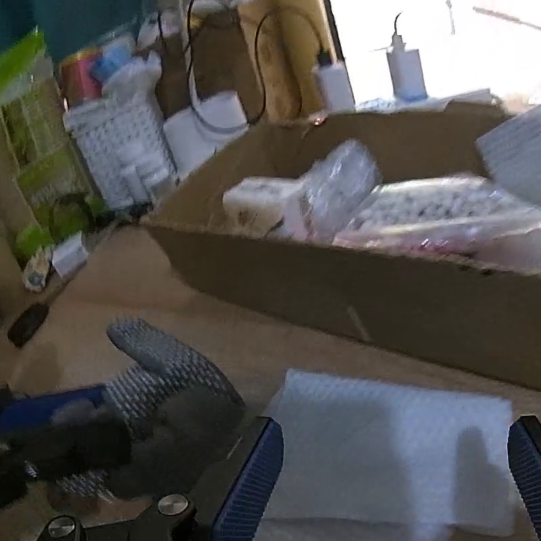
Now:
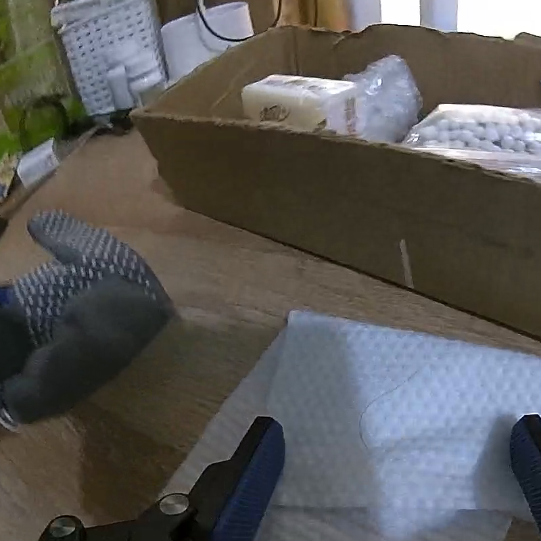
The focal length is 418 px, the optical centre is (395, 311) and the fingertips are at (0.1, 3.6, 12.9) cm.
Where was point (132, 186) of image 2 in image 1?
[154, 273]
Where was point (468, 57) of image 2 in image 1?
[414, 130]
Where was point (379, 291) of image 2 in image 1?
[346, 347]
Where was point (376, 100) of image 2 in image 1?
[337, 184]
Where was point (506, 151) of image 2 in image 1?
[428, 220]
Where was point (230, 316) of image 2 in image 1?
[236, 378]
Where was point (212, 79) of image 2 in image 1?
[204, 182]
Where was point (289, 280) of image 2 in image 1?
[278, 345]
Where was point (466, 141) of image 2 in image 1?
[396, 217]
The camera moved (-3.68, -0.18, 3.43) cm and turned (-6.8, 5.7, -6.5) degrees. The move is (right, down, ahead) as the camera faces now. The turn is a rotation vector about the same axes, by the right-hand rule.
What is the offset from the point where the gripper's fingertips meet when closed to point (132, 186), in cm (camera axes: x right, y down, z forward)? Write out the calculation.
Match in image 1: (154, 273)
Lens distortion: too large to triangulate
Depth by eye ≈ 23.0 cm
Right of the camera ≈ -17.6 cm
Down from the camera ≈ -8.4 cm
From the fingertips = (right, down, depth) − fingertips = (-17.6, -8.4, 23.0) − (0.1, 3.6, 12.9) = (-17.7, -12.0, 10.1) cm
Is that point where the fingertips would close? no
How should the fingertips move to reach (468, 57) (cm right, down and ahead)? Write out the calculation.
Match in image 1: (414, 130)
Lens distortion: too large to triangulate
Depth by eye ≈ 18.6 cm
Right of the camera ≈ 3.8 cm
Down from the camera ≈ -13.2 cm
From the fingertips = (right, down, depth) − fingertips = (3.8, -13.2, 18.6) − (0.1, 3.6, 12.9) = (3.7, -16.8, 5.7) cm
Is that point where the fingertips would close? no
